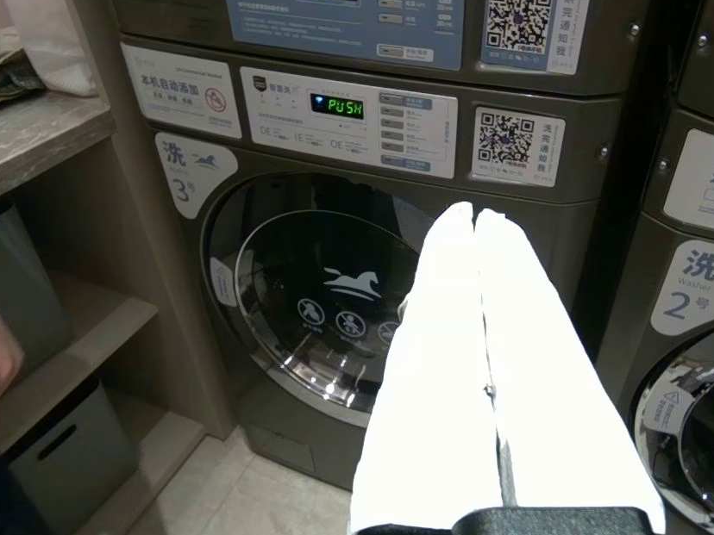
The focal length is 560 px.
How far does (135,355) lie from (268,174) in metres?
0.768

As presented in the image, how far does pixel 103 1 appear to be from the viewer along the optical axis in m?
0.800

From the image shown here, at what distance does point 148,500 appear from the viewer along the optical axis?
131.7cm

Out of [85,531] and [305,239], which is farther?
[85,531]

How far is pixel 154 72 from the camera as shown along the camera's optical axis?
2.596 feet

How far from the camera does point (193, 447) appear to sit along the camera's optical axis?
1.423 m

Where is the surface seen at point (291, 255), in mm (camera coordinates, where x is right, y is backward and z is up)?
(-103, -923, 20)

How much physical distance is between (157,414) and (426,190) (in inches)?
42.23

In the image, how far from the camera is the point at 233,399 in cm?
139.9

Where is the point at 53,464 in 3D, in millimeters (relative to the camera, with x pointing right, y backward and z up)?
(-577, -1150, -379)

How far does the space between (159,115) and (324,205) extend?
0.888ft

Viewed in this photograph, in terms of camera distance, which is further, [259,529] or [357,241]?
[259,529]

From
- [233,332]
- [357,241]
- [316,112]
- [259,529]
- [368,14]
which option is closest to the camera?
[368,14]

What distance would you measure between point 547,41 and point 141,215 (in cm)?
74.4

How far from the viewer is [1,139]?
84.7cm

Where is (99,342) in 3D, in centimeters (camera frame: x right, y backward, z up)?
(-48.8, -113.9, -14.3)

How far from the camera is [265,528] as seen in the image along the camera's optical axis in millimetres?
1265

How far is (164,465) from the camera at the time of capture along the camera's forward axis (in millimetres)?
1376

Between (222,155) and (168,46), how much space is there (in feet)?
0.508

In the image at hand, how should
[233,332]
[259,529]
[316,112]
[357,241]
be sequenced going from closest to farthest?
[316,112], [357,241], [233,332], [259,529]

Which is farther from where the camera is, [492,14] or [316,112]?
[316,112]

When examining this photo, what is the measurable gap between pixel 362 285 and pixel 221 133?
304mm

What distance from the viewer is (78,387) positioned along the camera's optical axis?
1161 mm
